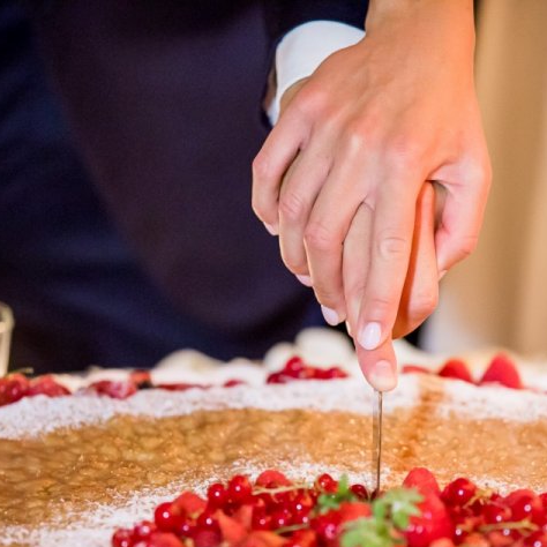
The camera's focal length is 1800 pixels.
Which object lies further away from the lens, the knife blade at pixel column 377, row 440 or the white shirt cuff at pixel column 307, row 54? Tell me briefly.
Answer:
The white shirt cuff lies farther out.
